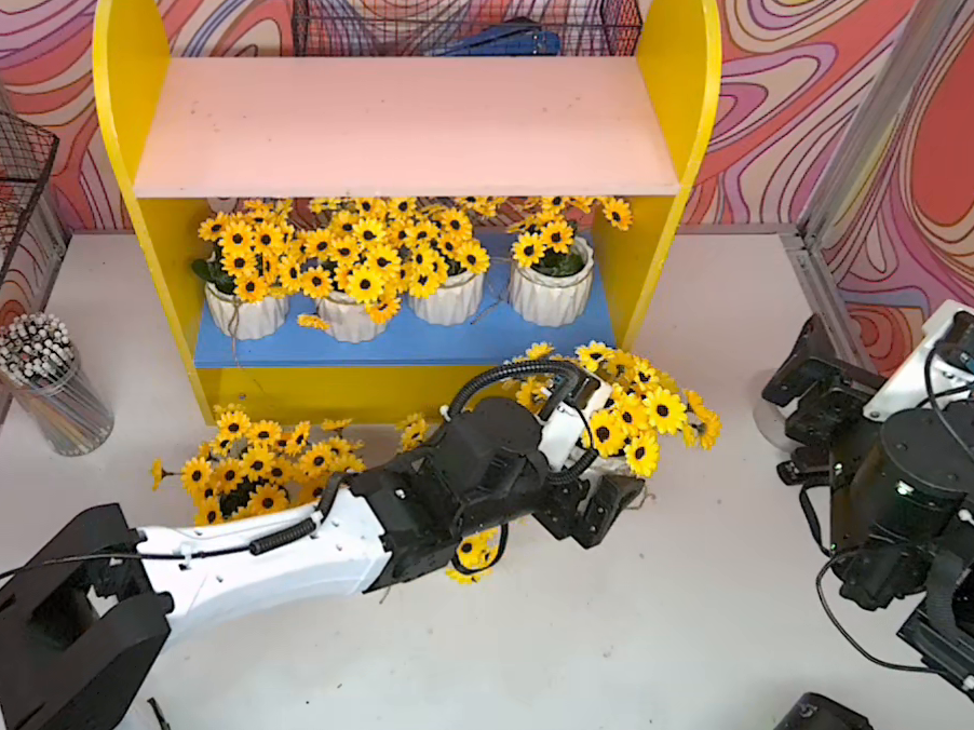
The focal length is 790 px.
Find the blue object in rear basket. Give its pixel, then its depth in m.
(519, 38), 0.904 m
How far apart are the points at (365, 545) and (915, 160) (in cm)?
92.7
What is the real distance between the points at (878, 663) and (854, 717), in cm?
26.2
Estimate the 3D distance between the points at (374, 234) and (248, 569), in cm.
41.0
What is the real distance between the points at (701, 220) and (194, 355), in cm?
82.7
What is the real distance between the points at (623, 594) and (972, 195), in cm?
60.7
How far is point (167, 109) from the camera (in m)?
0.771
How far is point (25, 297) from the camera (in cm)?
117.7
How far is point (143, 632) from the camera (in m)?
0.426
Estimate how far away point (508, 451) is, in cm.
58.5
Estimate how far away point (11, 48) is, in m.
1.015
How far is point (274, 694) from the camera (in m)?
0.825
